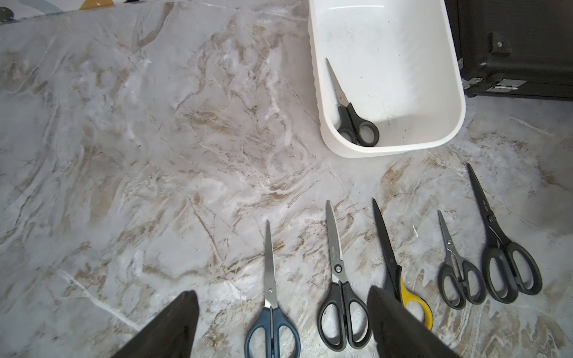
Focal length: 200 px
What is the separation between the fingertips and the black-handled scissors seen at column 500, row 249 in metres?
0.333 meters away.

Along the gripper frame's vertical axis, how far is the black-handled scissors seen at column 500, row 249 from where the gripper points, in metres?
It's 0.102 meters down.

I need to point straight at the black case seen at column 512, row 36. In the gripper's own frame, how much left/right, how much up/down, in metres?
Move 0.273 meters right and 0.128 meters up.

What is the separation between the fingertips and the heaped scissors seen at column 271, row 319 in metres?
0.181 meters away.

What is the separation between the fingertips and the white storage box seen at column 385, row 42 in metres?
0.360 meters away.

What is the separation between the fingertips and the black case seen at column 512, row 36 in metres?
0.378 meters away.

